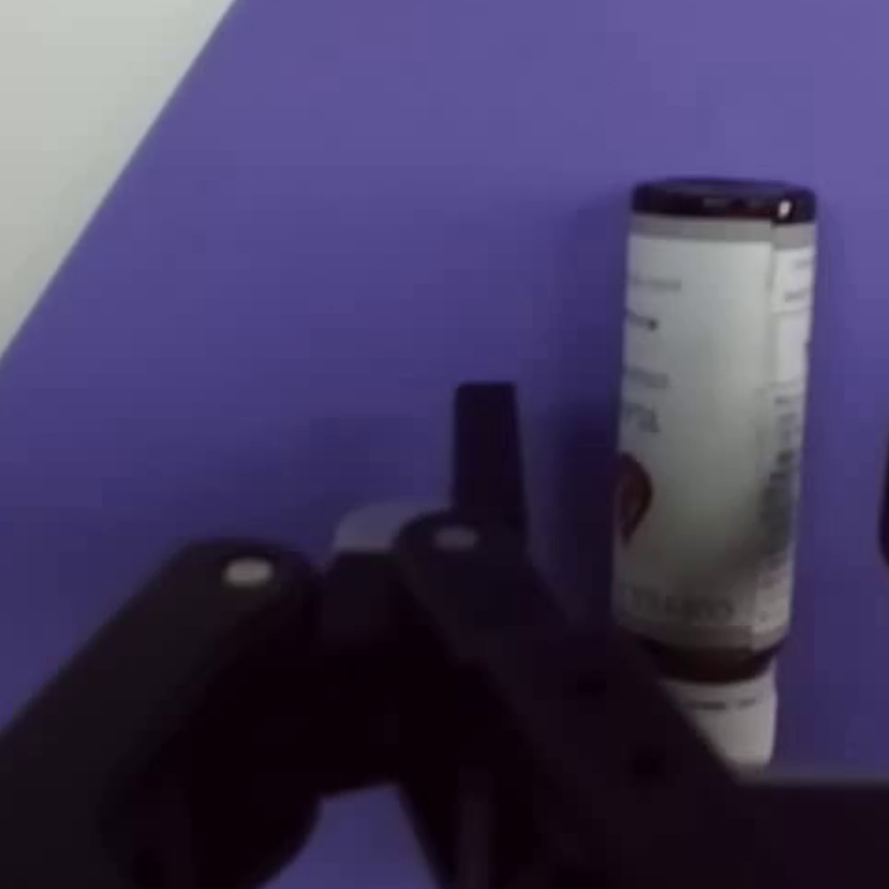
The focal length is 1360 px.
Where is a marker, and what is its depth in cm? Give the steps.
Position in the image: (713, 424)
Edges: (620, 469), (798, 477)
Size in pixels = sqrt((798 - 620)**2 + (477 - 469)**2) = 178 px
Real size ~ 2.4 cm
Distance = focal length * real size / size in pixels = 1360 * 2.4 / 178 = 18.3 cm
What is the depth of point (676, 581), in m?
0.181
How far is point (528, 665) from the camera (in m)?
0.099
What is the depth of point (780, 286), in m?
0.176
